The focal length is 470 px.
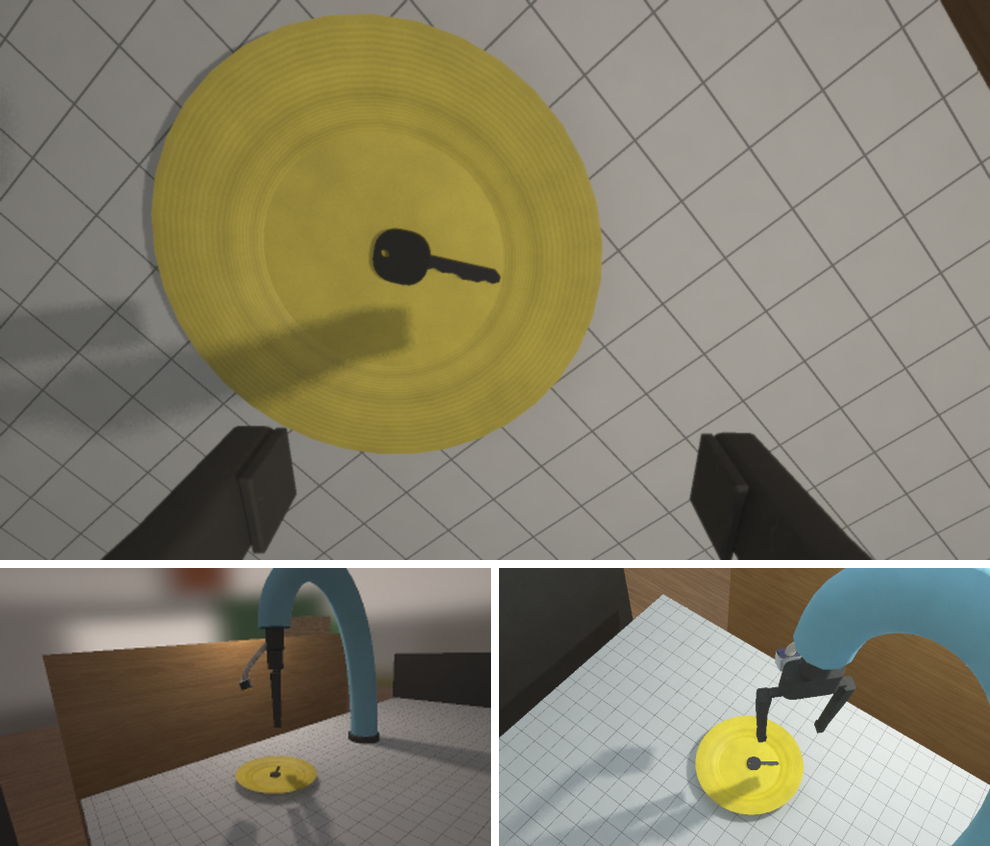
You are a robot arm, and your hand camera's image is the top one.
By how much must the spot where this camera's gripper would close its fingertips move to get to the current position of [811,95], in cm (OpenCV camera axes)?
(12.5, -11.2, 8.8)

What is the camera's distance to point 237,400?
24.0cm

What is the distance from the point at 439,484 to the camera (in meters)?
0.251

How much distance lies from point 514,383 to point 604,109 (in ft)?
0.408

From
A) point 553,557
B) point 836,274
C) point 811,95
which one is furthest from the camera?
point 553,557

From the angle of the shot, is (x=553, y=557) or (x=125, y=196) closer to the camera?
(x=125, y=196)

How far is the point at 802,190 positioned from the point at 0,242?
35.9cm

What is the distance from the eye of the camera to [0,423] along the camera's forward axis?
249 mm

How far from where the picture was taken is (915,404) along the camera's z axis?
0.226 metres

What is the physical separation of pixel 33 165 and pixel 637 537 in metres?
0.342

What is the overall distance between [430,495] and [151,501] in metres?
0.157

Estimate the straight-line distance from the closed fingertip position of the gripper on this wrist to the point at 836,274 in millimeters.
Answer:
191

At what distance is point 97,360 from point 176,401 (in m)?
0.042

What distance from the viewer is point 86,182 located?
208mm

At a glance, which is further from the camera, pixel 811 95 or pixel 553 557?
pixel 553 557

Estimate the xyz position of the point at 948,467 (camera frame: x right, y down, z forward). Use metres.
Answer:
(0.227, 0.094, 0.236)

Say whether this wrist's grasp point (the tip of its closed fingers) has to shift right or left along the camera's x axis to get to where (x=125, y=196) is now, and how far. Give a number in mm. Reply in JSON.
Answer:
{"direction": "left", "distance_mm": 163}

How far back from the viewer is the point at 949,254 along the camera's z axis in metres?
0.204

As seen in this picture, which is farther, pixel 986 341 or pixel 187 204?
pixel 986 341

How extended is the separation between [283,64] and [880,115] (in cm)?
23.3

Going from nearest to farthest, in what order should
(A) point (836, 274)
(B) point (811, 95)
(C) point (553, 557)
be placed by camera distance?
(B) point (811, 95), (A) point (836, 274), (C) point (553, 557)

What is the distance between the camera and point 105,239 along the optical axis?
8.49 inches

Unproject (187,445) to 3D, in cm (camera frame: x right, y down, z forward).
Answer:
(-16.2, 8.7, 24.9)

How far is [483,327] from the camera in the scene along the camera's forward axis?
0.217 meters

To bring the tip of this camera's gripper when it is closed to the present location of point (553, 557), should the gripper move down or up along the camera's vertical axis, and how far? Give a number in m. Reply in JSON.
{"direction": "down", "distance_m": 0.117}

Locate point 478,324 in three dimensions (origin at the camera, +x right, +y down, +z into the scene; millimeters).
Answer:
(-8, 21, 218)

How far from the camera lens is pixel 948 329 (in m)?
0.214
